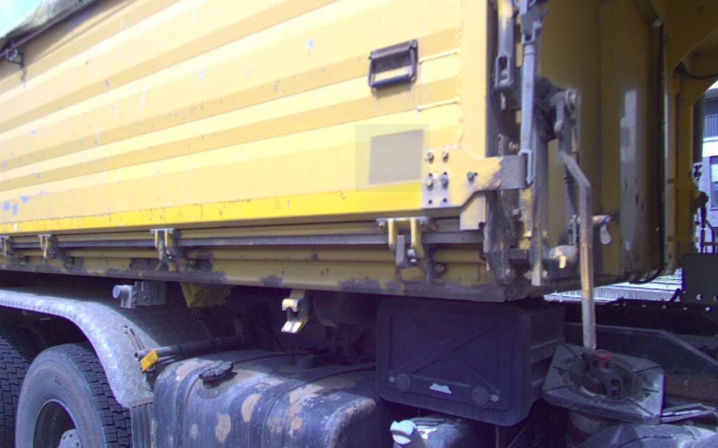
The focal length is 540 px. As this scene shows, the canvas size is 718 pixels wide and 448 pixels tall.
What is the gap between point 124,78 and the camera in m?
1.64

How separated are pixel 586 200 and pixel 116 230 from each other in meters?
1.90

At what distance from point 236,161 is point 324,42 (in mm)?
651

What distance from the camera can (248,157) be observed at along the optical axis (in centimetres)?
188

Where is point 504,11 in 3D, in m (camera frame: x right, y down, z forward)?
(0.28, -0.40, 1.08)

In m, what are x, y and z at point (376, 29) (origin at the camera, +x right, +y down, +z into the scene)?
(0.03, -0.41, 1.18)

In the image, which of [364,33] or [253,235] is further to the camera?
[253,235]

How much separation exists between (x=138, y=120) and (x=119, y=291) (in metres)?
1.53

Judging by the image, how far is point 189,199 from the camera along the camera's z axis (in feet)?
6.28

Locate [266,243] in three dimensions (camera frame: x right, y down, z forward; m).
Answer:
(-0.27, 0.05, 1.55)

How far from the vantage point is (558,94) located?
1.15 metres

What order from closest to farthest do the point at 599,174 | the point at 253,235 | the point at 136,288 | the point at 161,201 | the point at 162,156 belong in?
the point at 599,174 < the point at 253,235 < the point at 161,201 < the point at 162,156 < the point at 136,288

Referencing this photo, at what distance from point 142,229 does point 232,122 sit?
0.81 meters

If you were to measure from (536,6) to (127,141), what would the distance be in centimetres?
122

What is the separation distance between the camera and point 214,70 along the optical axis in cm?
154

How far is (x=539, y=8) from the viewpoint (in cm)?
106

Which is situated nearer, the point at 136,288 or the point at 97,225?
the point at 97,225

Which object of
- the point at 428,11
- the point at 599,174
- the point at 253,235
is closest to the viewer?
the point at 428,11

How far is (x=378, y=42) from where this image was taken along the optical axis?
1.31 meters

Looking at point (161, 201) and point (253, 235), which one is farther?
point (161, 201)

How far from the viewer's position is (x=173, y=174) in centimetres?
190

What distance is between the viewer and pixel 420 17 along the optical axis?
125cm

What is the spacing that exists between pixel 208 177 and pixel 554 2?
1267 millimetres
